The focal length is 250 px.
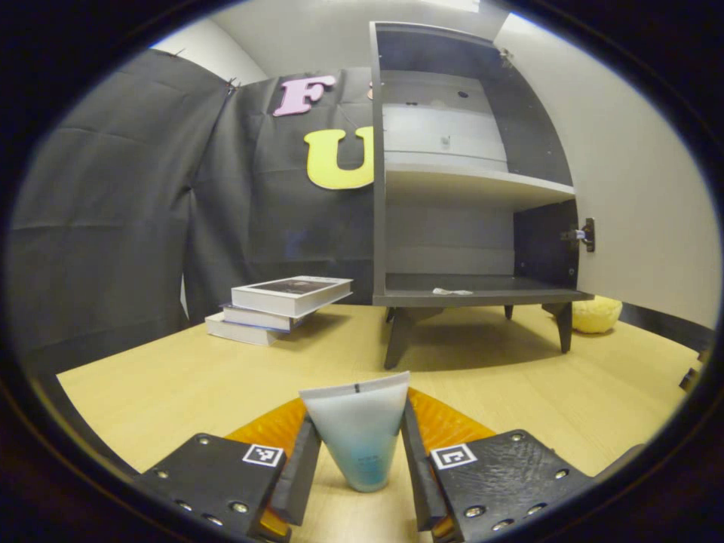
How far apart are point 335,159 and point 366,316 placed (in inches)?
23.42

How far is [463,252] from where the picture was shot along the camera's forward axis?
0.54 meters

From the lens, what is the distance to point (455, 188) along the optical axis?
349 mm

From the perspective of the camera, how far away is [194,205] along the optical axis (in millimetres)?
726

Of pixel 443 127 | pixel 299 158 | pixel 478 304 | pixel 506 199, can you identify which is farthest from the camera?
pixel 299 158

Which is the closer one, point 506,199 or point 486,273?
point 506,199

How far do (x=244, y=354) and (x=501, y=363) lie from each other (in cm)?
43.5

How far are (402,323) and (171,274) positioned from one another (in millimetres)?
776

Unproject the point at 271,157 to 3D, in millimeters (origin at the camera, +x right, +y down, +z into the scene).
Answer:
(-333, -479, 759)

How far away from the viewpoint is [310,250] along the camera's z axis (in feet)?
2.52

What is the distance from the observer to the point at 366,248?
756 mm

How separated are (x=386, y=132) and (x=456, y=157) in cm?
19.9

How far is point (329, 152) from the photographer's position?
747 millimetres

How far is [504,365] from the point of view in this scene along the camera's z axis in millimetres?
314

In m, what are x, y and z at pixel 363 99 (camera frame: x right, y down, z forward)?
(0.008, -0.808, 0.759)

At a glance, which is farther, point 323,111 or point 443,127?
point 323,111

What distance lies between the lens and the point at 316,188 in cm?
75.4

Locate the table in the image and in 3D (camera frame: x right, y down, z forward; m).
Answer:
(182, 378), at (-0.258, 0.173, 0.242)

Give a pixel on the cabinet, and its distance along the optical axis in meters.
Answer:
(469,226), 0.535 meters
